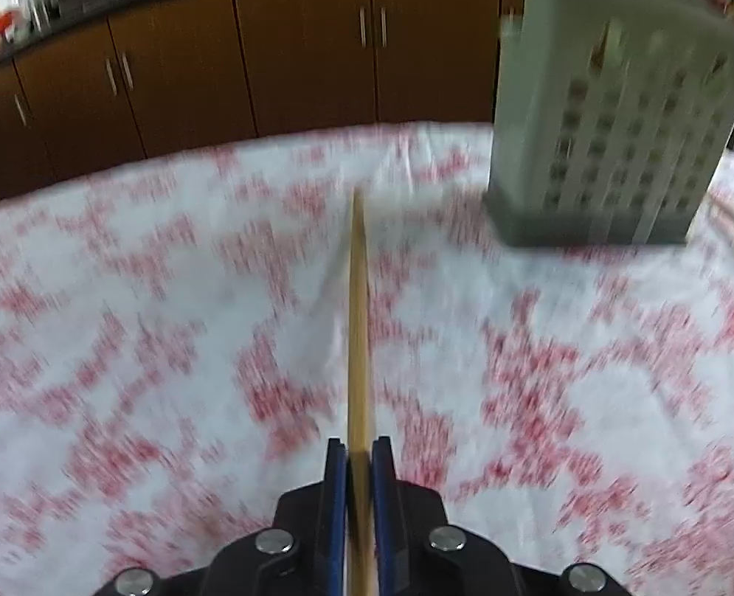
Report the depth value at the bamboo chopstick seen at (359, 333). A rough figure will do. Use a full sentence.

The z-distance from the camera to the bamboo chopstick seen at (359, 333) is 159 millimetres.

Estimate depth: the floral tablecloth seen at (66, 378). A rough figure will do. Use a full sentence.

In this image, the depth of the floral tablecloth seen at (66, 378) is roughly 173 millimetres.

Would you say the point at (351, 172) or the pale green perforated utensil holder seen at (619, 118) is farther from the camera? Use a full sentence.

When the point at (351, 172) and the pale green perforated utensil holder seen at (619, 118) are compared by camera distance, the farther is the point at (351, 172).

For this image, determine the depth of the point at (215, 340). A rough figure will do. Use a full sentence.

The point at (215, 340) lies at roughly 186 millimetres from the camera.

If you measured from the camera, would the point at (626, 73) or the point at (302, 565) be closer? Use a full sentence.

Of the point at (626, 73) and the point at (302, 565), the one in front from the camera's view is the point at (302, 565).

